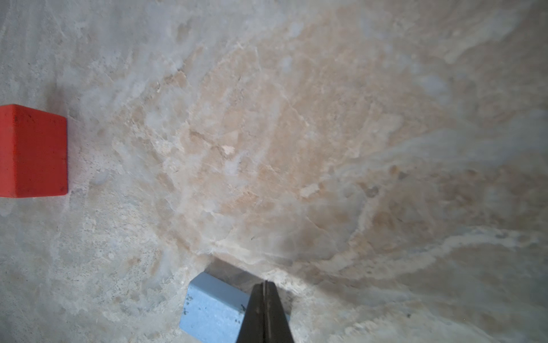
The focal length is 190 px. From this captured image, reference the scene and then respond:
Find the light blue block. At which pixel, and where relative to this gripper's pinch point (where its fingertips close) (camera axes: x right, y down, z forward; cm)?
(213, 309), offset (-2.7, 1.5, 1.5)

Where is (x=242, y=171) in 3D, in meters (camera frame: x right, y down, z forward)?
(-0.013, -0.007, 0.118)

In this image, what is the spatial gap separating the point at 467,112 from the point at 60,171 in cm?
26.6

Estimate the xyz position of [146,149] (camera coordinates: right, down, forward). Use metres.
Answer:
(-0.084, -0.023, 0.138)

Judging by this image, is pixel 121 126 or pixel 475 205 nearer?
pixel 475 205

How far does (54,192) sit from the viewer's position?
0.152 metres

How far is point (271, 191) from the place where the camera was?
11.4 centimetres

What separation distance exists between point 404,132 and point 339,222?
0.172 ft

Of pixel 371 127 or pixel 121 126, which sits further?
pixel 121 126

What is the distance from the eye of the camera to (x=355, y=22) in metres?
0.099

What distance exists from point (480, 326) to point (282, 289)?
3.66 inches

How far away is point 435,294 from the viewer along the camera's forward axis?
0.305ft

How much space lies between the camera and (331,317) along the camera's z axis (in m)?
0.106

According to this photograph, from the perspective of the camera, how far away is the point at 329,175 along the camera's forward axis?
0.105 meters

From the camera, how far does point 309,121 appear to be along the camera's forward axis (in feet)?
0.351

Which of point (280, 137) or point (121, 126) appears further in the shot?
point (121, 126)

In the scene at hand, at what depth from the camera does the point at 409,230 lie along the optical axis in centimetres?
9.5

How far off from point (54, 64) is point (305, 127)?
215 millimetres
